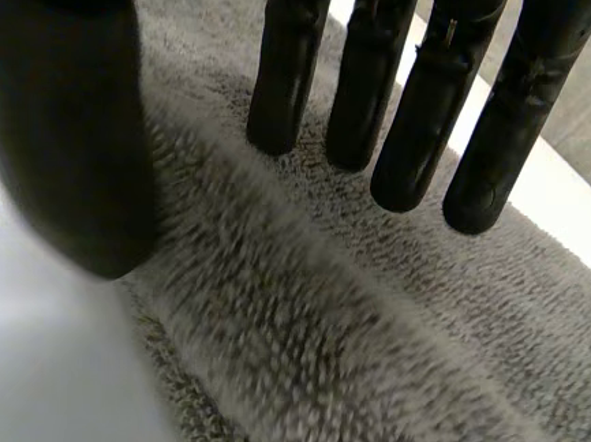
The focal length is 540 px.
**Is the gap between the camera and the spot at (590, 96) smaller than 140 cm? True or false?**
True

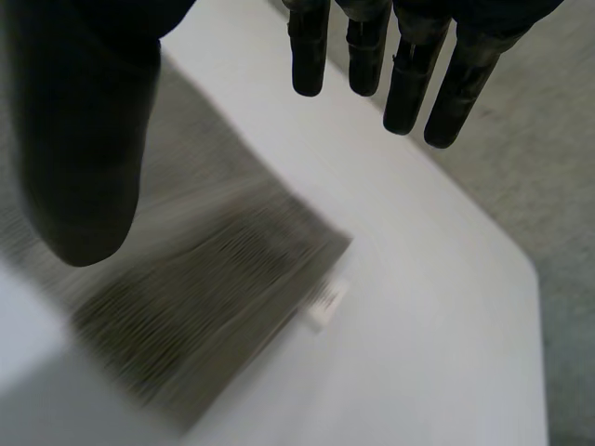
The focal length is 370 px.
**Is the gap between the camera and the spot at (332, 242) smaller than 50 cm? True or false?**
True

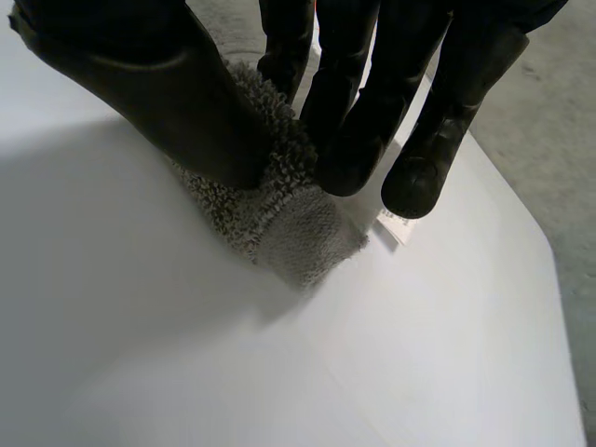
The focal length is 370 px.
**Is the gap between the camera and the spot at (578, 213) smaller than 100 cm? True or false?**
True

